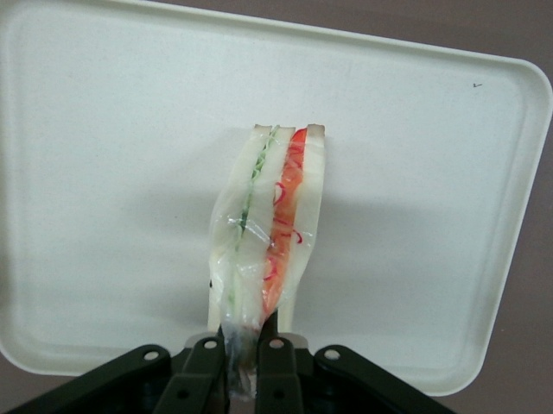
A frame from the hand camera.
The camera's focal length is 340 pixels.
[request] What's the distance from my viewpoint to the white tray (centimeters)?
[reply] about 22.7 cm
